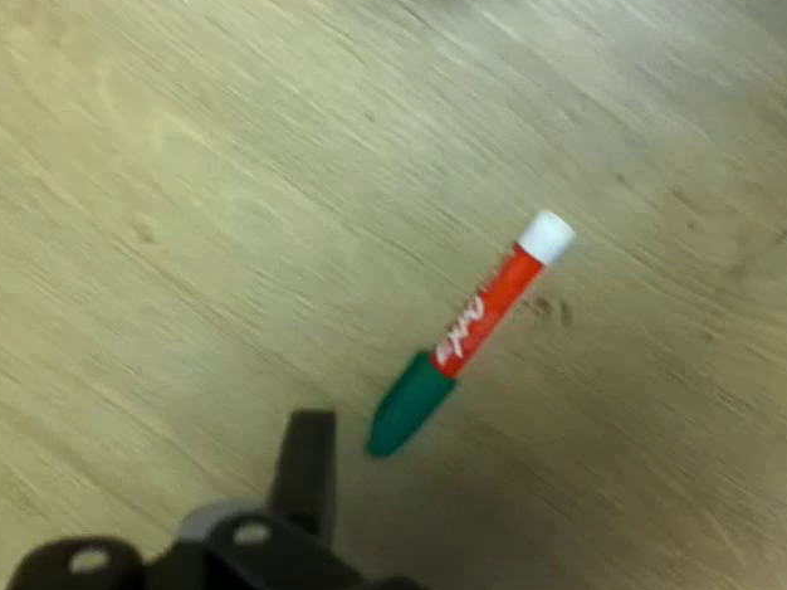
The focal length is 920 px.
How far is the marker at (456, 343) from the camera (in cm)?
39.6
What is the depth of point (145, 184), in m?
0.394
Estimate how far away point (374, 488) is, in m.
0.421
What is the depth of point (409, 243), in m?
0.386
